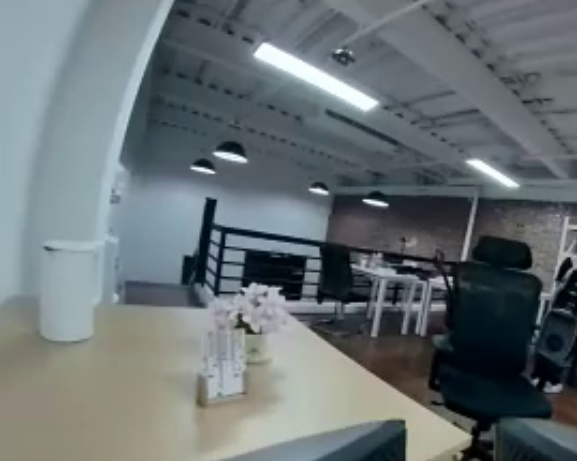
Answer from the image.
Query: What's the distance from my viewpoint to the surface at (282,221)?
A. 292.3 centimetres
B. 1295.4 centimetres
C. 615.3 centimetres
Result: C
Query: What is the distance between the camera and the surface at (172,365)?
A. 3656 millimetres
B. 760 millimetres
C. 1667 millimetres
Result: B
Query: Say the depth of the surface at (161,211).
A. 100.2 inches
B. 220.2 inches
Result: B
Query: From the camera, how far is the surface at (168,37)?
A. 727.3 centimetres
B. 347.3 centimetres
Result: B
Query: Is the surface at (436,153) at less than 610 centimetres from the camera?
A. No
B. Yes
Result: B
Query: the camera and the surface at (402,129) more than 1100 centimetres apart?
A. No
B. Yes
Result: A
